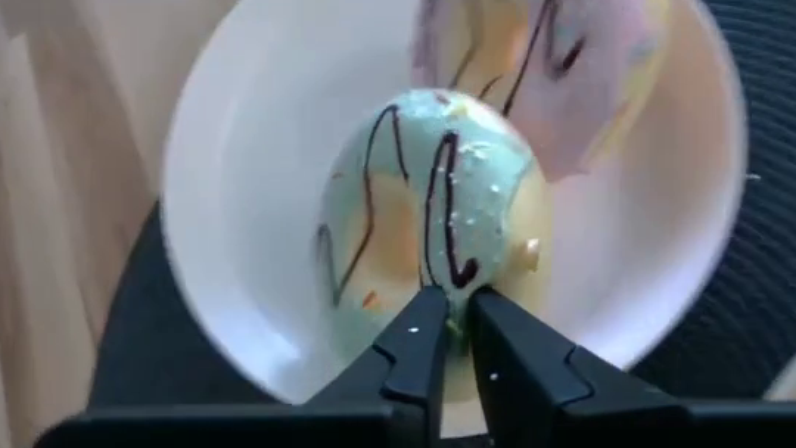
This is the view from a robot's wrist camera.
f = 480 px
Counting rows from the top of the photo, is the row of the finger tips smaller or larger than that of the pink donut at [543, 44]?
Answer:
larger
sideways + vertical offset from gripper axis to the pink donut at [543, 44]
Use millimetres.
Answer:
right: 24 millimetres / up: 55 millimetres
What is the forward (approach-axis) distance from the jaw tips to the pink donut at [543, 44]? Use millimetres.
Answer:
45 millimetres
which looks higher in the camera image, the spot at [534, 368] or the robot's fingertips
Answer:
the robot's fingertips
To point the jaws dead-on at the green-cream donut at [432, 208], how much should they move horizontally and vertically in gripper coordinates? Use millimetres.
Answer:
left: 7 millimetres / up: 20 millimetres
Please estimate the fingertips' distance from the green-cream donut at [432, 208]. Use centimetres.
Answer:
2.3 centimetres
